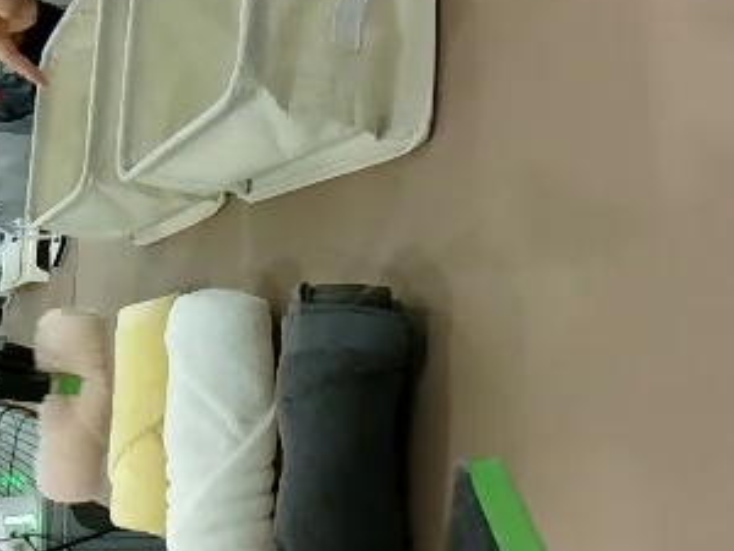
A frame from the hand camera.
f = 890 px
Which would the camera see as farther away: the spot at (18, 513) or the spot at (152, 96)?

the spot at (18, 513)

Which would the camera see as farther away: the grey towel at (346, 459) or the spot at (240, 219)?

the spot at (240, 219)

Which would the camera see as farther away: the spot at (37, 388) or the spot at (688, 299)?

the spot at (37, 388)

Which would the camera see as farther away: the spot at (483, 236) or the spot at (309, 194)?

the spot at (309, 194)

